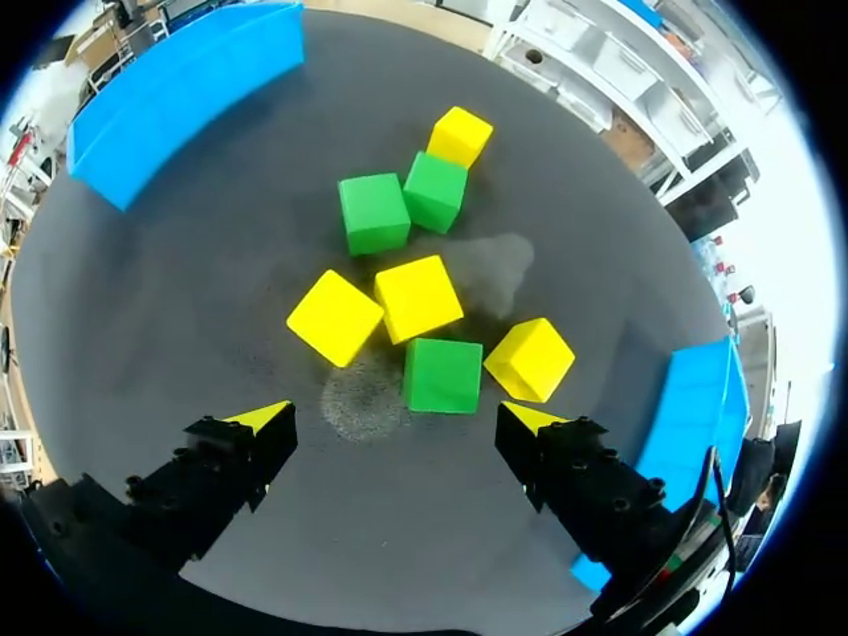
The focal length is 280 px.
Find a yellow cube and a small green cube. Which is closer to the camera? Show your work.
Yellow cube: at (334, 317), depth ≈ 10.9 cm
Small green cube: at (433, 188), depth ≈ 12.9 cm
Depths: 10.9 < 12.9
Closer: yellow cube
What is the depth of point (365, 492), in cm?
12.0
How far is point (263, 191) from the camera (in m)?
0.15
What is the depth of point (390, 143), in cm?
16.6
